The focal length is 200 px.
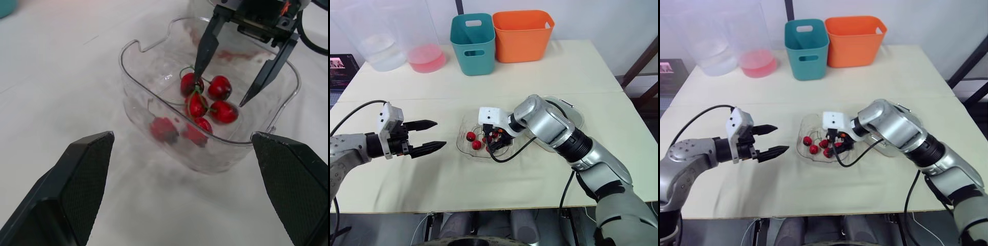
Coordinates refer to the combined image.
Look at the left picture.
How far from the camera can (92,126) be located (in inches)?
8.88

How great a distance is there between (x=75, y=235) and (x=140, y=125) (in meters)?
0.174

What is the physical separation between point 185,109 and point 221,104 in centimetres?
4.4

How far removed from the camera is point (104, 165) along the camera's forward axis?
3.48 inches

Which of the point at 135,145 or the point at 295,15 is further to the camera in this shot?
the point at 135,145

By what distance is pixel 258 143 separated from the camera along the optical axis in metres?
0.099

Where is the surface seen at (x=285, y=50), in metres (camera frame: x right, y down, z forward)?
(0.100, -0.062, 0.167)

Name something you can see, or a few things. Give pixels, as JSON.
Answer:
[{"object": "clear bowl", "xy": [138, 97]}]

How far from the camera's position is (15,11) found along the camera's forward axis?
0.357 meters

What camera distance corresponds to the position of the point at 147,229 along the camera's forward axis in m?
0.171

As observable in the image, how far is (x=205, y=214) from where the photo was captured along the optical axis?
18.5cm

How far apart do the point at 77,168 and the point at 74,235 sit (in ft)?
0.068

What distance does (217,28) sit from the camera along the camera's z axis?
0.611ft

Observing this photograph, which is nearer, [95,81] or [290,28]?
[290,28]

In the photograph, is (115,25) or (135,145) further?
(115,25)

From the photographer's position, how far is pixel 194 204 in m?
0.190

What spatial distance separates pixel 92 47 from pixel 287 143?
0.317 meters

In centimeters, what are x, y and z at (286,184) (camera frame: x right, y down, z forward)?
(4.4, 2.2, 7.4)
